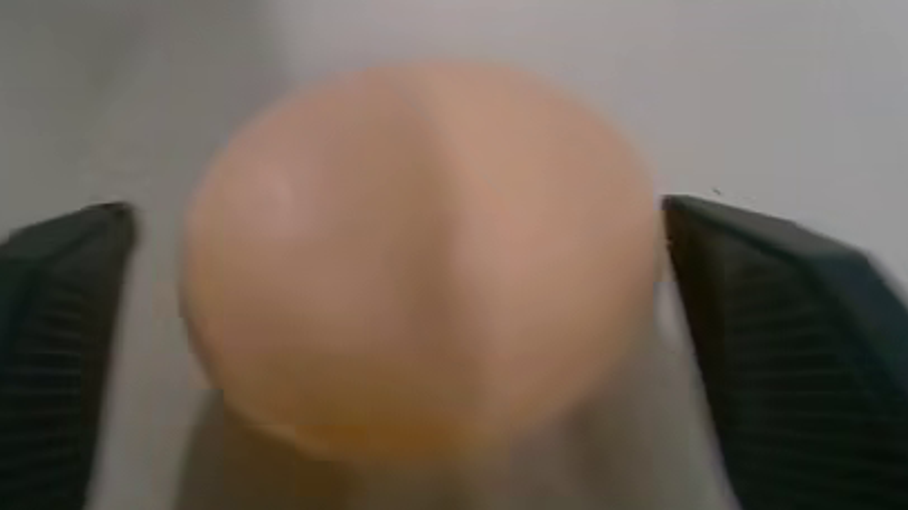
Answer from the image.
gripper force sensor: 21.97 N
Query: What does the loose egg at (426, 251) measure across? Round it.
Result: about 0.05 metres
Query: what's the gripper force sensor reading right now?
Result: the gripper force sensor reads 21.97 N.
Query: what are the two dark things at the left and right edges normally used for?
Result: they're gripper fingers, used for grasping and holding objects.
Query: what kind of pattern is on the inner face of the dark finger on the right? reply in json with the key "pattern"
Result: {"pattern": "horizontal ridges"}
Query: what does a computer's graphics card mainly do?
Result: it renders images and video so they can be shown on a screen.
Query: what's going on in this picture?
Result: a blurry close-up of a smooth, brownish-orange egg-like object sitting on a pale grey surface between two dark gripper fingers.
